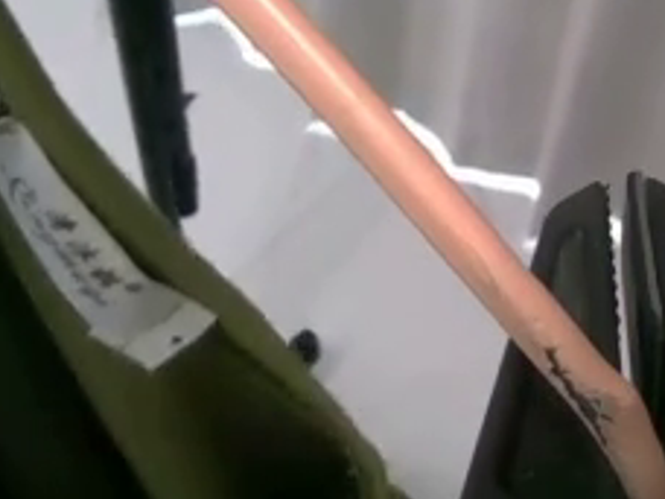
Would you say pixel column 328, row 278 is behind pixel column 619, row 39, depth-wise, from the camera's view?
(A) Yes
(B) No
Answer:
A
Would you say pixel column 497, row 89 is behind pixel column 153, row 51, depth-wise, from the camera's view?
(A) Yes
(B) No
Answer:
A
How far into the scene is pixel column 328, row 208, counting from the camera?
(A) 1.5 metres
(B) 3.1 metres
Answer:
A
depth of pixel column 368, row 18
(A) 3.2 metres
(B) 1.5 metres
Answer:
B
Checking: how far is pixel column 438, row 4 from my camera right now?
(A) 2.8 metres
(B) 1.0 metres
(C) 1.4 metres
(D) 2.0 metres
Answer:
C
